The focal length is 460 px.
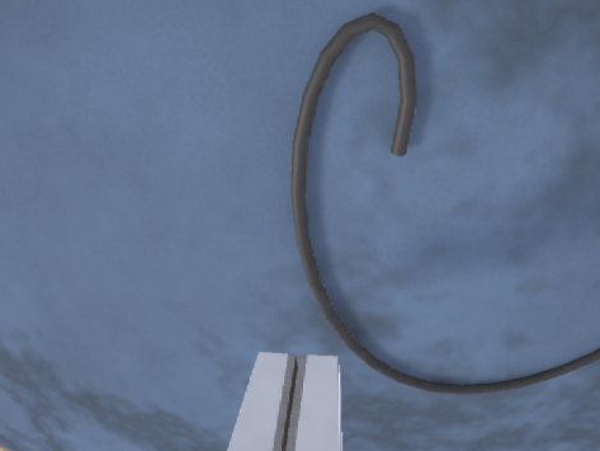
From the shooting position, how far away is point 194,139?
106mm

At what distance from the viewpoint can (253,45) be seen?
91 millimetres

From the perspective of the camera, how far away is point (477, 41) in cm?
8.2

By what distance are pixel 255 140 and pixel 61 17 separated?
56 millimetres

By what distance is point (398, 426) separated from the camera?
0.548ft

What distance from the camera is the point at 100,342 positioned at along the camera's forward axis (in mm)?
162

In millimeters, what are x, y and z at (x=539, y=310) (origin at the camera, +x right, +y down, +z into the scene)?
(70, 26, 122)

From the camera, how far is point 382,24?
81 mm

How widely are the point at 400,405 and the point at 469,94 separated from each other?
4.58 inches

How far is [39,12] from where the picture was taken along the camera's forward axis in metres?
0.092

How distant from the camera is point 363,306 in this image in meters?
0.129

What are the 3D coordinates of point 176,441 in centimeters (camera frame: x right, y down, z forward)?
(-6.2, 10.3, 20.3)

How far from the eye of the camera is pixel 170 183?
0.114 meters

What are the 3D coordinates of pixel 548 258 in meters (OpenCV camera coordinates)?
(0.066, 0.010, 0.111)
